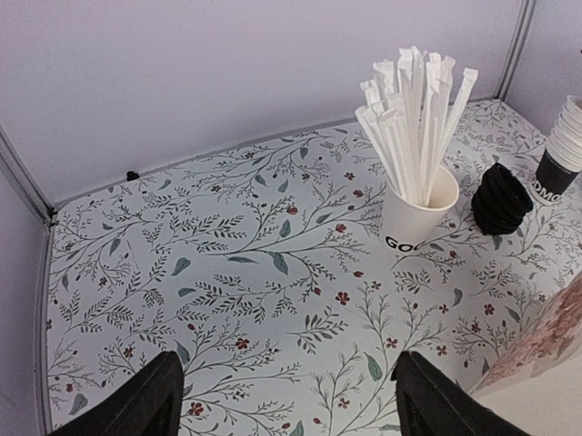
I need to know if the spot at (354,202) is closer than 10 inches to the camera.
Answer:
No.
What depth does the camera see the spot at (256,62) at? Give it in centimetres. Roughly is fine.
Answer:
It's about 47 centimetres away.
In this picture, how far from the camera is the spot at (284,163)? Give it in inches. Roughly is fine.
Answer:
About 20 inches from the camera.
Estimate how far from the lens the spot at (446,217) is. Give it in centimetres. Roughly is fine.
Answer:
It's roughly 43 centimetres from the lens.
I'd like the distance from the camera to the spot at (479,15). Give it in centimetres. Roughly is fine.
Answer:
The spot at (479,15) sits about 53 centimetres away.
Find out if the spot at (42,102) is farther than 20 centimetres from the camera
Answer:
Yes.
